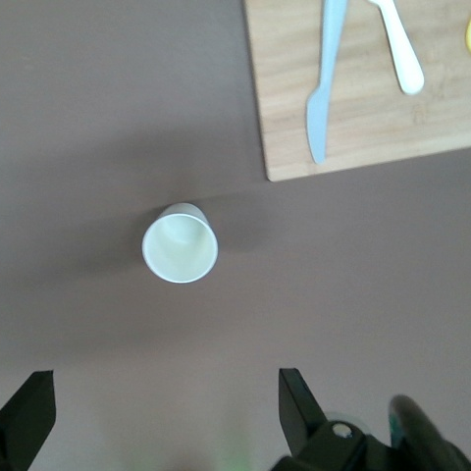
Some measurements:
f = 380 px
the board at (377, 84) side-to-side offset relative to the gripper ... Right by 20.9 centimeters.
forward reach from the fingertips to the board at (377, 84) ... 25.6 centimeters.
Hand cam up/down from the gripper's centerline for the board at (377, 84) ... Up.
